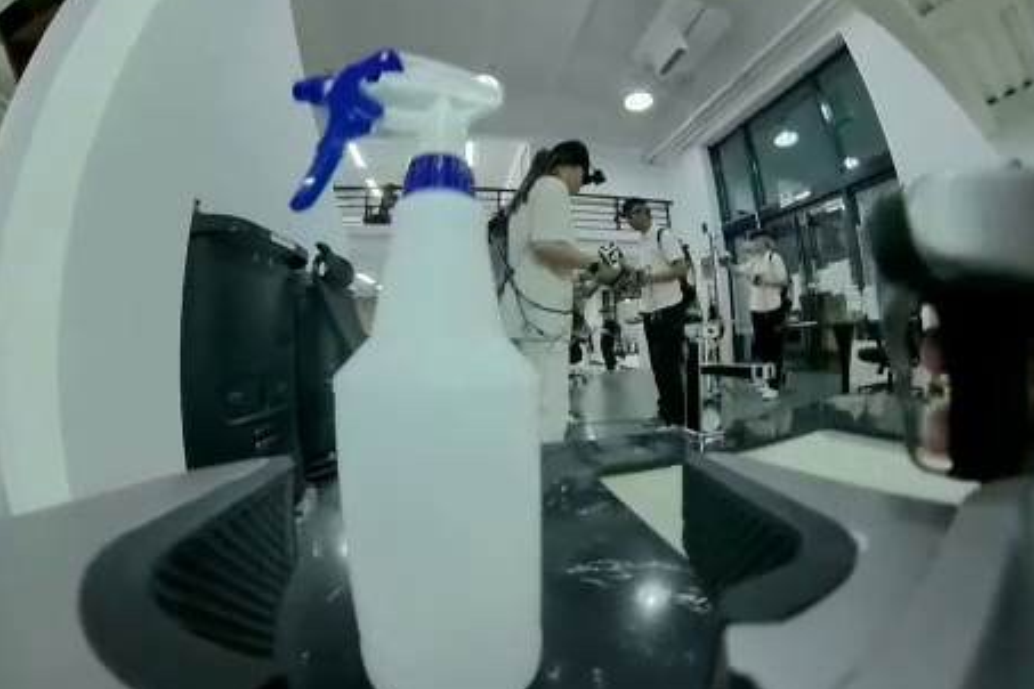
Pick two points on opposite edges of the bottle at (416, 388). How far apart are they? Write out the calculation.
Physical span ≈ 7.2 cm
Edges: (333, 392), (536, 383)
Span in the image = √((536 - 333)² + (392 - 383)²) = 203 px
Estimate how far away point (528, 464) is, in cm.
12.1
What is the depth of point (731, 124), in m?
4.868
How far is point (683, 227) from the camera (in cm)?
617.2
